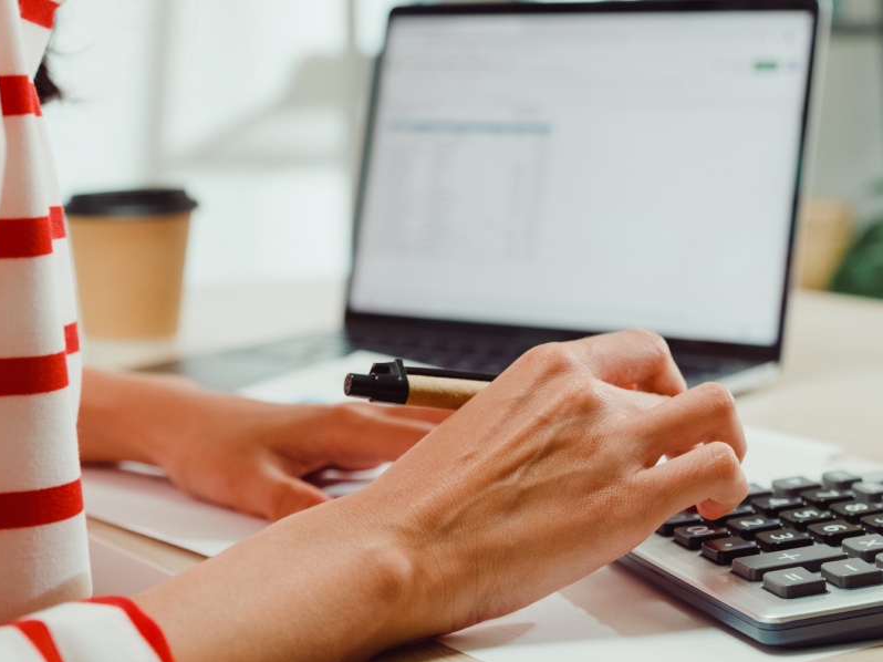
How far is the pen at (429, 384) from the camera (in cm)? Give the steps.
Edges: (347, 374), (477, 393)
Physical size across the line of sight ≈ 5.3 cm
Apparent size = √((477 − 347)² + (393 − 374)²) = 131 px
Focal length ≈ 1170 px
Distance = focal length × physical size ÷ apparent size = 1170 × 5.3 ÷ 131 = 47.3 cm
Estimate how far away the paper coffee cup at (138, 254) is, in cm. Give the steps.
Edges: (131, 189), (131, 338)
Physical size across the line of sight ≈ 12.2 cm
Apparent size = 338 − 189 = 149 px
Distance = focal length × physical size ÷ apparent size = 1170 × 12.2 ÷ 149 = 95.8 cm
